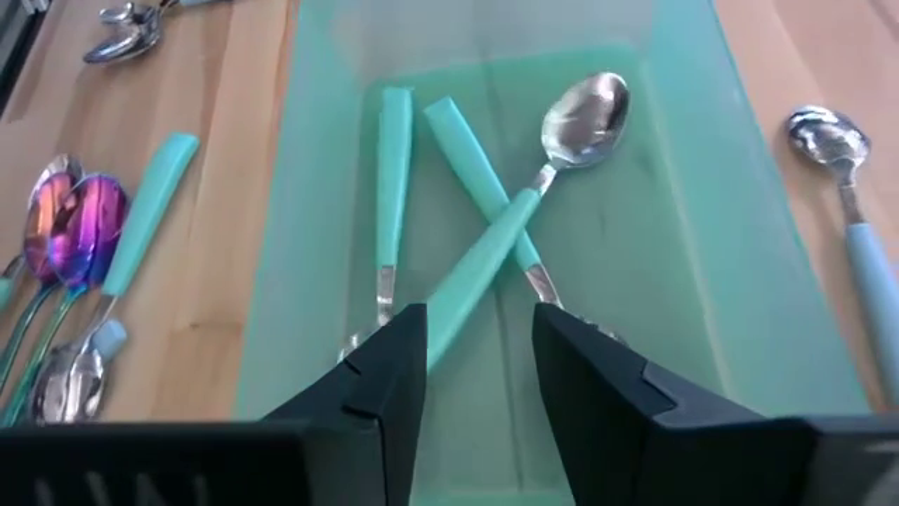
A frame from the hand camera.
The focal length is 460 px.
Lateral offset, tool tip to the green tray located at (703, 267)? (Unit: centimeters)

Right: 10.5 cm.

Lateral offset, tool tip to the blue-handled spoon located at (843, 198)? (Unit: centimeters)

Right: 17.0 cm.

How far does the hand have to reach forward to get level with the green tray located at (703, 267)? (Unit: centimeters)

9.5 cm.

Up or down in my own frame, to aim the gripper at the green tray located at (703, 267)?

Down.

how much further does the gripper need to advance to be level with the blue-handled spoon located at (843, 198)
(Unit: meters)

0.106 m.

